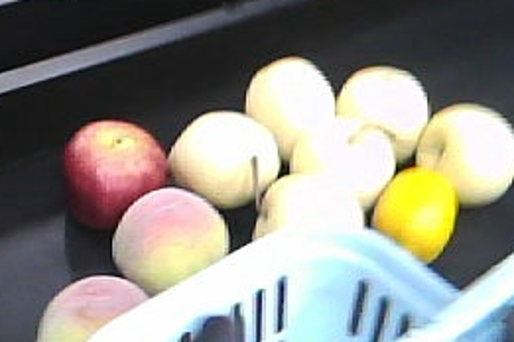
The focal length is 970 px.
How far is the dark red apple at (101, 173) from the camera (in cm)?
72.8
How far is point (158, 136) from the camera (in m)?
0.862
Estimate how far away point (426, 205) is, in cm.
74.6
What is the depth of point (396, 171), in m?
0.825
